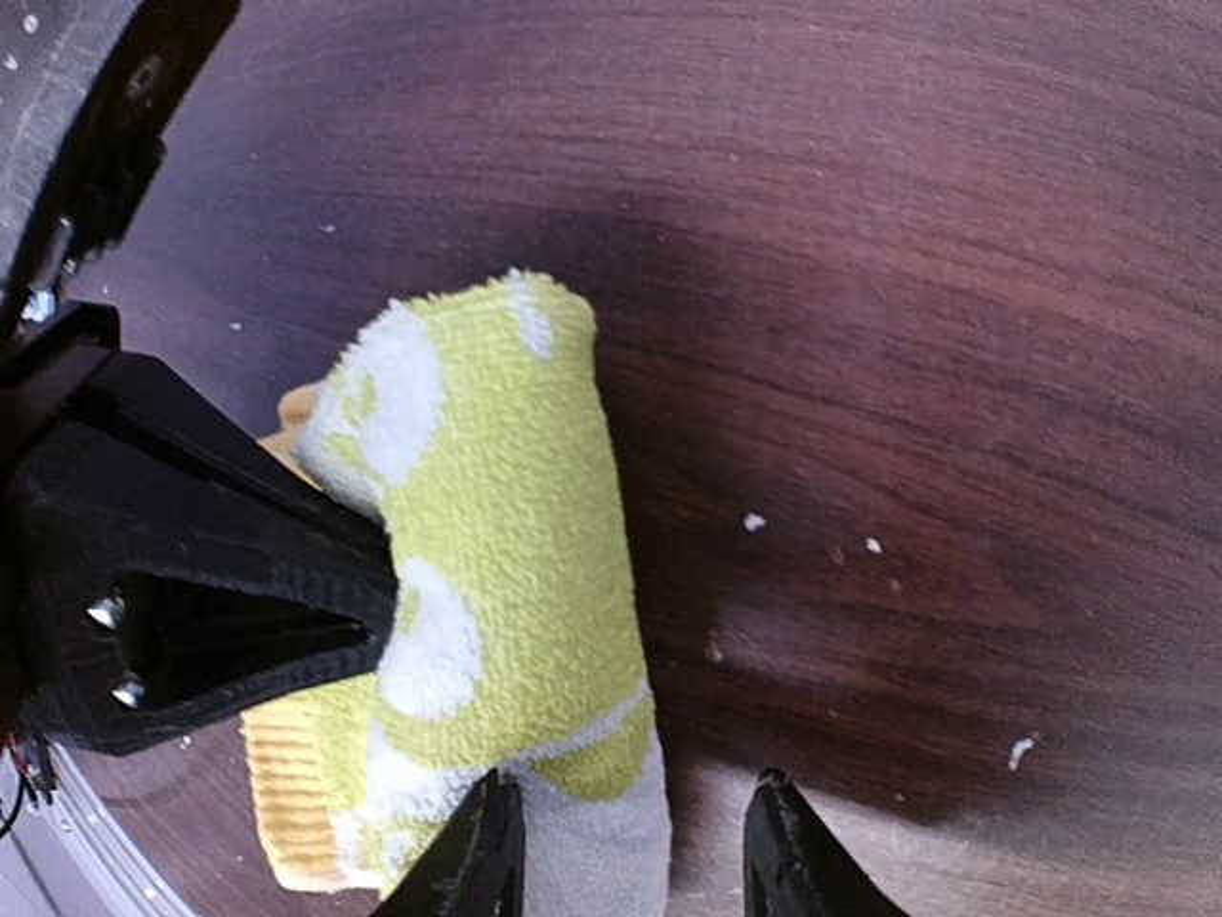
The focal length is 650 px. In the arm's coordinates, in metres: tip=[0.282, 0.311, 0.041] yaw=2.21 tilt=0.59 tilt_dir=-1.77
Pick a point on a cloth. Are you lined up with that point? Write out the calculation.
Cloth: pixel (455, 425)
Where the gripper would land: (631, 801)
Offset right in the image: about -0.017 m
Offset up in the image: about 0.059 m
Image right, in the arm's axes = (cos(yaw), sin(yaw)) = (cos(2.21), sin(2.21)) = (-0.597, 0.803)
Image up, in the arm's axes = (-sin(yaw), cos(yaw)) = (-0.803, -0.597)
Move = offset right * image right + offset up * image up = -0.017 * (-0.597, 0.803) + 0.059 * (-0.803, -0.597) = (-0.037, -0.049) m
New position = tip + move = (0.282, 0.311) + (-0.037, -0.049) = (0.245, 0.262) m
Distance to move = sqrt((-0.037)^2 + (-0.049)^2) = 0.061 m
Lined up (within 0.02 m)? 0.061 >= 0.02, so no
